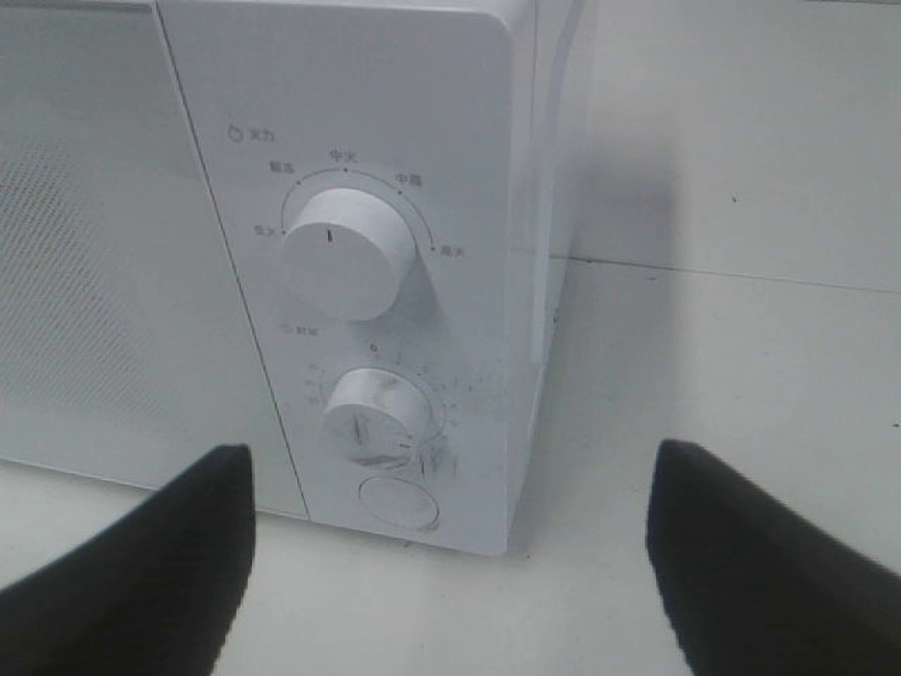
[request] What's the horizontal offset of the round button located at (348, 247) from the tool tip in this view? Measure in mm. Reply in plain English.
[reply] In the left-right direction, the round button located at (348, 247) is displaced from the claw by 27mm left.
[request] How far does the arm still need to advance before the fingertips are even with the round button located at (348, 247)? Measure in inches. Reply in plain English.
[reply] Ignoring sideways offset, the round button located at (348, 247) is ahead of the fingertips along the approach axis by 3.4in.
